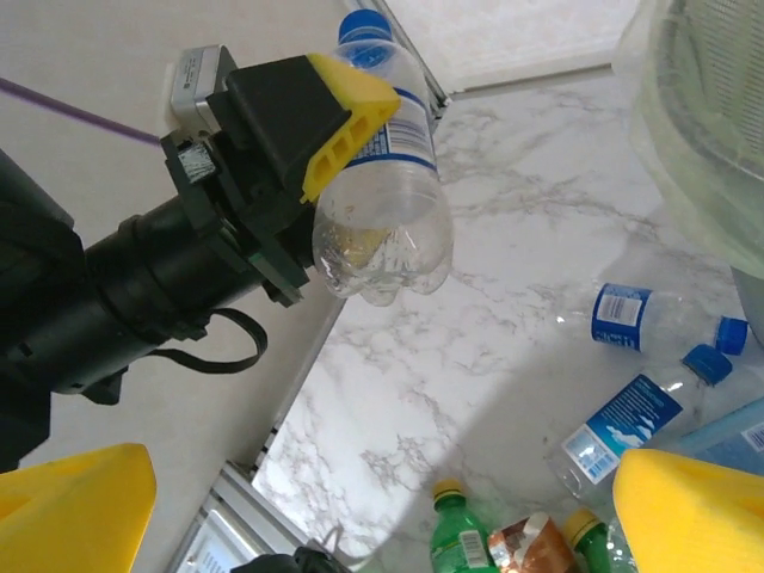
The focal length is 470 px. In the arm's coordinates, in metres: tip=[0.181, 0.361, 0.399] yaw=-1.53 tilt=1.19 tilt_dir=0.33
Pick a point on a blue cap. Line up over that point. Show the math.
Blue cap: at (712, 367)
Where the gripper would land: below the picture
Error right in the picture ~ 0.074 m
Error up in the picture ~ 0.153 m
Picture right, in the arm's axes = (cos(yaw), sin(yaw)) = (cos(-1.53), sin(-1.53)) = (0.041, -0.999)
Picture up, in the arm's axes = (-sin(yaw), cos(yaw)) = (0.999, 0.041)
Move = error right * picture right + error up * picture up = 0.074 * (0.041, -0.999) + 0.153 * (0.999, 0.041) = (0.156, -0.068) m
New position = tip + move = (0.181, 0.361) + (0.156, -0.068) = (0.337, 0.293) m
Distance to move = sqrt(0.156**2 + (-0.068)**2) = 0.170 m
Lined up before the move (within 0.02 m)? 0.170 >= 0.02, so no
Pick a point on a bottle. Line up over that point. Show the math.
Bottle: at (661, 402)
Where the gripper would land: below the picture
Error right in the picture ~ 0.032 m
Error up in the picture ~ 0.127 m
Picture right, in the arm's axes = (cos(yaw), sin(yaw)) = (cos(-1.53), sin(-1.53)) = (0.041, -0.999)
Picture up, in the arm's axes = (-sin(yaw), cos(yaw)) = (0.999, 0.041)
Move = error right * picture right + error up * picture up = 0.032 * (0.041, -0.999) + 0.127 * (0.999, 0.041) = (0.128, -0.027) m
New position = tip + move = (0.181, 0.361) + (0.128, -0.027) = (0.309, 0.334) m
Distance to move = sqrt(0.128**2 + (-0.027)**2) = 0.131 m
Lined up before the move (within 0.02 m)? 0.131 >= 0.02, so no
